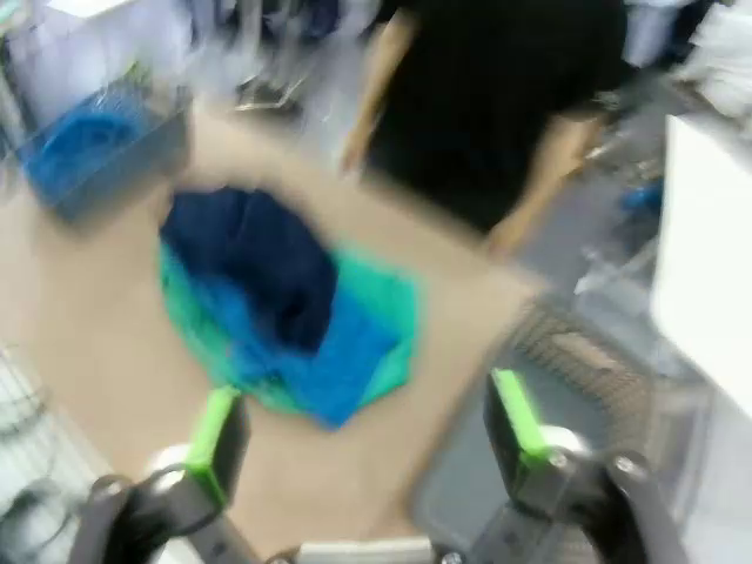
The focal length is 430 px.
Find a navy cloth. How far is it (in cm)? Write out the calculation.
Location: (239, 235)
Opposite edges: (236, 283), (296, 215)
Apparent size = √((296 − 236)² + (283 − 215)²) = 91 px
Physical size ≈ 10.3 cm
Depth = focal length × physical size ÷ apparent size = 430 × 10.3 ÷ 91 = 48.7 cm
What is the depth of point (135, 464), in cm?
42.2
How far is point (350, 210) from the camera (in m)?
0.65
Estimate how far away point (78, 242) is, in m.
0.55
